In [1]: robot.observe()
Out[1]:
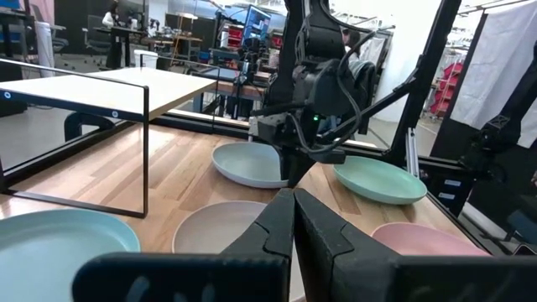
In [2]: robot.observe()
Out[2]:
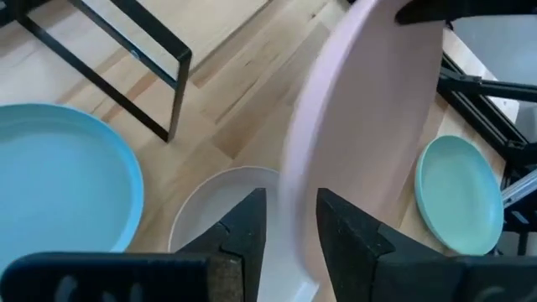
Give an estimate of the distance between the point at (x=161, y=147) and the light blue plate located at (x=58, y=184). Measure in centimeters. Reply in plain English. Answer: As the crow flies, the point at (x=161, y=147) to the light blue plate located at (x=58, y=184) is 10.4 centimetres.
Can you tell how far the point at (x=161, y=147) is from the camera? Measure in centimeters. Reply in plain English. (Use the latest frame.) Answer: In camera coordinates, the point at (x=161, y=147) has a depth of 31.5 centimetres.
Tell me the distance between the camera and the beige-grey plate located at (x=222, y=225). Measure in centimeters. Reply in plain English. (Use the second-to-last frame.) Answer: The depth at the beige-grey plate located at (x=222, y=225) is 39.3 centimetres.
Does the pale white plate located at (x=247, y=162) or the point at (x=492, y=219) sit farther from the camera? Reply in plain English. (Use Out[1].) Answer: Measured from the camera, the farther of the pale white plate located at (x=247, y=162) and the point at (x=492, y=219) is the point at (x=492, y=219).
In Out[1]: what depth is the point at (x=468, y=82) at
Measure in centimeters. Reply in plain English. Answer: The camera is separated from the point at (x=468, y=82) by 283.4 centimetres.
